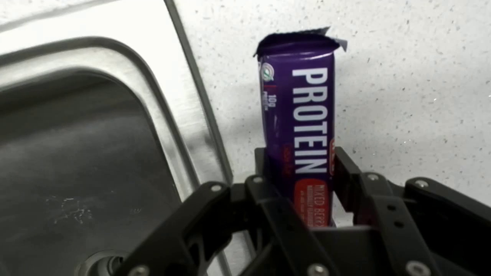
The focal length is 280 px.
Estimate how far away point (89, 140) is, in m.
0.356
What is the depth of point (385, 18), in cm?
21.6
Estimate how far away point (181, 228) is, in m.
0.095
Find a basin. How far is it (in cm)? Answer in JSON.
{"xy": [111, 147], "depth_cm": 36.0}
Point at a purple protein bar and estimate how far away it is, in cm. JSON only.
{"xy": [295, 54], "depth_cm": 12.9}
